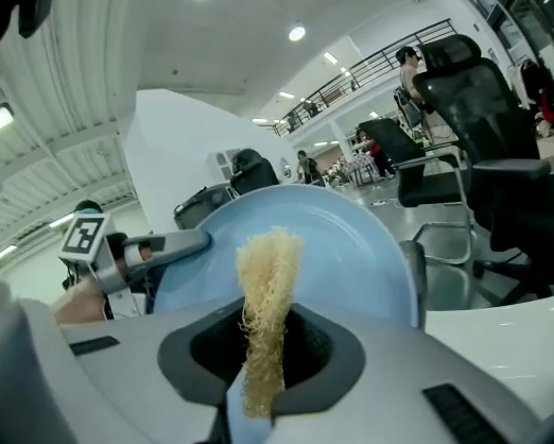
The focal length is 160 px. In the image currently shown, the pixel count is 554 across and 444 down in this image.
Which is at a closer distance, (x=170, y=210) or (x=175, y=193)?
(x=170, y=210)

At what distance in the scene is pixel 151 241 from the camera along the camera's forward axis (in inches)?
6.16

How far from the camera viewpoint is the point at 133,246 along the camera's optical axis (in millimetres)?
146

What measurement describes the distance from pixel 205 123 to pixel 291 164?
2499 millimetres

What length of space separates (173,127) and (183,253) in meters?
3.167

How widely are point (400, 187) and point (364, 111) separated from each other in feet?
18.152

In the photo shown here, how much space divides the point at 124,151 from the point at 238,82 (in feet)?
21.177

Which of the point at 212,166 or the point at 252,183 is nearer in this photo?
the point at 252,183

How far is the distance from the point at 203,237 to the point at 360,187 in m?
4.509

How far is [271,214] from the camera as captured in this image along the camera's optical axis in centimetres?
20.2

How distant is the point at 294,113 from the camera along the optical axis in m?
6.077

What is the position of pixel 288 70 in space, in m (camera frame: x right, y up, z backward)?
(0.513, 5.874, -4.790)

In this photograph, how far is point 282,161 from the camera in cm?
412.7

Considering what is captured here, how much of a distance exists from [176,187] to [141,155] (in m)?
0.638

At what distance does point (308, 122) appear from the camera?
5.589 meters

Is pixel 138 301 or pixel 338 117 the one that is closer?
pixel 138 301

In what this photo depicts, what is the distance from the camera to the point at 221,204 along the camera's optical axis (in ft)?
4.538

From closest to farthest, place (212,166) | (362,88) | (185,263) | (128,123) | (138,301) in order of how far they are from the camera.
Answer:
(138,301) → (185,263) → (128,123) → (212,166) → (362,88)

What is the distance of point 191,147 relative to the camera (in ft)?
7.904

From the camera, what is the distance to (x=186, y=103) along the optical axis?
2.506 meters

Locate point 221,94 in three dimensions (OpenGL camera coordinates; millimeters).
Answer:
(-2403, 5626, -5623)

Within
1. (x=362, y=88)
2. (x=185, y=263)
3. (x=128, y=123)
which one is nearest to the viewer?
(x=185, y=263)

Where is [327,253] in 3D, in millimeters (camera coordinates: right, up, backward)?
(44, -27, -136)
